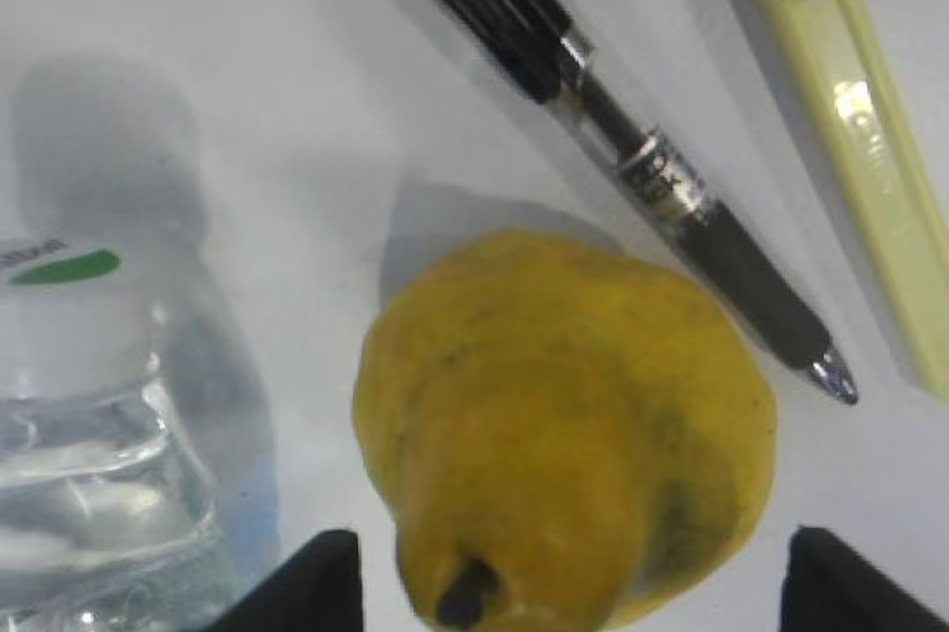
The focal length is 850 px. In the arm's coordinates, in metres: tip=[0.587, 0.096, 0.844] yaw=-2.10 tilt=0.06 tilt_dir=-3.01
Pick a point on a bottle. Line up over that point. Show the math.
Bottle: at (117, 568)
Spot straight below the gripper: (573, 590)
Offset right in the picture ≈ -0.078 m
Offset up in the picture ≈ -0.014 m (measured parallel to the ground, though from here the point appears above the landing spot)
Picture right, in the arm's axes = (cos(yaw), sin(yaw)) = (cos(-2.10), sin(-2.10)) = (-0.505, -0.863)
Picture up, in the arm's axes = (-sin(yaw), cos(yaw)) = (0.863, -0.505)
Move = offset right * picture right + offset up * picture up = -0.078 * (-0.505, -0.863) + (-0.014) * (0.863, -0.505) = (0.027, 0.074) m
Target = tip + move = (0.587, 0.096) + (0.027, 0.074) = (0.614, 0.170) m
Length of the move = sqrt(0.027^2 + 0.074^2) = 0.079 m
Lined up already (within 0.02 m)? 0.079 >= 0.02, so no
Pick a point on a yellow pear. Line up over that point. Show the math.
Yellow pear: at (565, 410)
Spot straight below the gripper: (573, 590)
Offset right in the picture ≈ -0.002 m
Offset up in the picture ≈ 0.027 m
Picture right, in the arm's axes = (cos(yaw), sin(yaw)) = (cos(-2.10), sin(-2.10)) = (-0.505, -0.863)
Picture up, in the arm's axes = (-sin(yaw), cos(yaw)) = (0.863, -0.505)
Move = offset right * picture right + offset up * picture up = -0.002 * (-0.505, -0.863) + 0.027 * (0.863, -0.505) = (0.024, -0.012) m
Target = tip + move = (0.587, 0.096) + (0.024, -0.012) = (0.611, 0.084) m
Length of the move = sqrt(0.024^2 + (-0.012)^2) = 0.027 m
Lined up already (within 0.02 m)? 0.027 >= 0.02, so no
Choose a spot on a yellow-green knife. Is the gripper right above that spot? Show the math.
Yellow-green knife: at (821, 19)
Spot straight below the gripper: (573, 590)
Offset right in the picture ≈ 0.043 m
Offset up in the picture ≈ 0.073 m
Picture right, in the arm's axes = (cos(yaw), sin(yaw)) = (cos(-2.10), sin(-2.10)) = (-0.505, -0.863)
Picture up, in the arm's axes = (-sin(yaw), cos(yaw)) = (0.863, -0.505)
Move = offset right * picture right + offset up * picture up = 0.043 * (-0.505, -0.863) + 0.073 * (0.863, -0.505) = (0.041, -0.074) m
Target = tip + move = (0.587, 0.096) + (0.041, -0.074) = (0.628, 0.022) m
Length of the move = sqrt(0.041^2 + (-0.074)^2) = 0.085 m
Lined up (within 0.02 m)? 0.085 >= 0.02, so no
